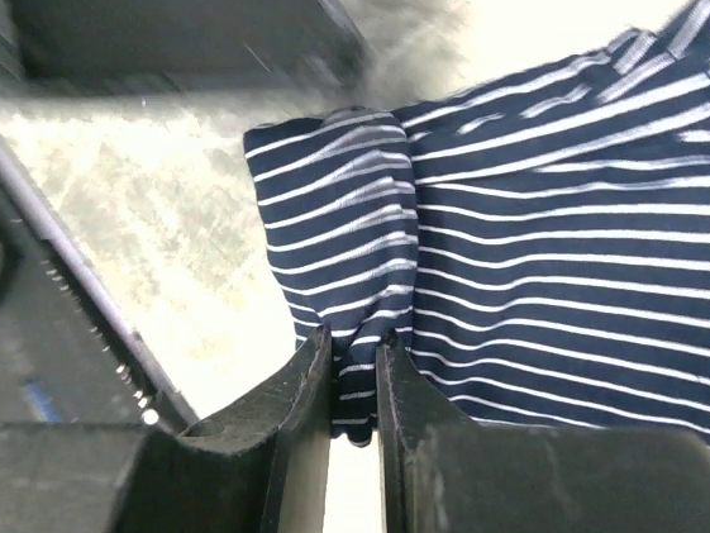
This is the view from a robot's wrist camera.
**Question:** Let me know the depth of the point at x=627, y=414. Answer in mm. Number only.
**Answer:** 134

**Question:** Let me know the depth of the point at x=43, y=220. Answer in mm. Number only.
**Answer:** 261

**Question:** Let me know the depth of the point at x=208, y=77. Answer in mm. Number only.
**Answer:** 104

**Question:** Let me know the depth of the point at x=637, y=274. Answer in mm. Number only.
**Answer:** 130

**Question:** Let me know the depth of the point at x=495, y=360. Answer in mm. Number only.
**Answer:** 148

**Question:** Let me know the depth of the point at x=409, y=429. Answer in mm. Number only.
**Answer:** 74

